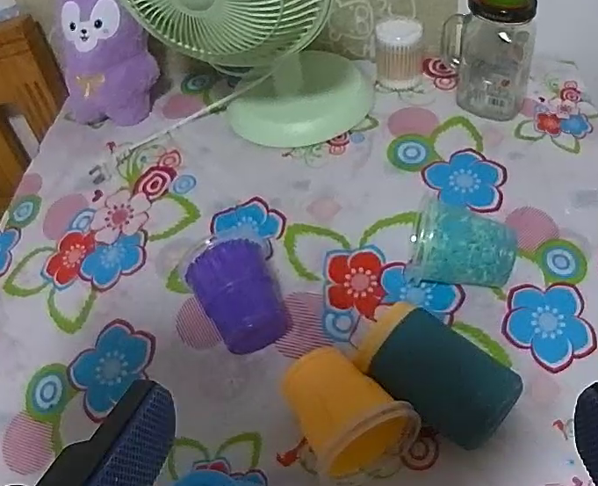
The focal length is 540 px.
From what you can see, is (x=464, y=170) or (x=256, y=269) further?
(x=464, y=170)

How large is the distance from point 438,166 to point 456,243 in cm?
15.8

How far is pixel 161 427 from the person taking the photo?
11.2 centimetres

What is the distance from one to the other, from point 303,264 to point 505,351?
192 millimetres

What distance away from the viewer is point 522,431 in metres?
0.358

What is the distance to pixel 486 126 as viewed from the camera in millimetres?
570

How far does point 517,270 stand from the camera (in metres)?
0.447

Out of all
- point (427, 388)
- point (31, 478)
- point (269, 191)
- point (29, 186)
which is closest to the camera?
point (427, 388)

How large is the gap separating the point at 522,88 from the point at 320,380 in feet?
1.279

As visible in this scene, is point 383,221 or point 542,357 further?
point 383,221

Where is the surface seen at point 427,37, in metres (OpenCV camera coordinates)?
(0.161, -0.268, 0.653)

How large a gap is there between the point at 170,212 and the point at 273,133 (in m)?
0.143

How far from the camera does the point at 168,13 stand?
44.3cm

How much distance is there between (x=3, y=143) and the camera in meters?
0.802

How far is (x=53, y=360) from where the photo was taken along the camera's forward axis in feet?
1.515

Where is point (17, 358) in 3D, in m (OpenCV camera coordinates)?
(-0.277, 0.110, 0.469)

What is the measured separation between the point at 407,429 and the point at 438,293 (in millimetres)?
132

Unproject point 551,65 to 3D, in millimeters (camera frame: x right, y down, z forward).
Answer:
(329, -237, 633)

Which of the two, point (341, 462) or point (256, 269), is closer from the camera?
point (341, 462)

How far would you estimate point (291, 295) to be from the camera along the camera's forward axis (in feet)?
1.535

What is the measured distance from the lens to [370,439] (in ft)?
1.142

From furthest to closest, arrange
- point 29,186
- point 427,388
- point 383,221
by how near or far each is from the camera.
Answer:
point 29,186
point 383,221
point 427,388

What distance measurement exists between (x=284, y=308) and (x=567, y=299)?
0.239 meters
